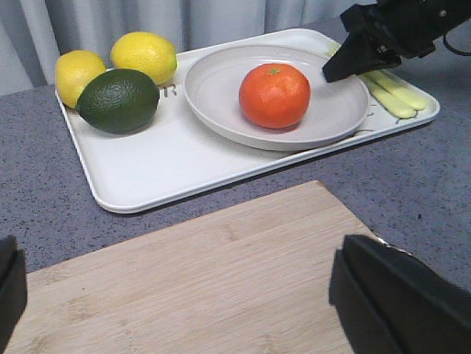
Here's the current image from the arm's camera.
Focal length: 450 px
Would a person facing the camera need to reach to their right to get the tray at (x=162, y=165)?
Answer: yes
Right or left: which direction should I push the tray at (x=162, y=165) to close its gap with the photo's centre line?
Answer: right
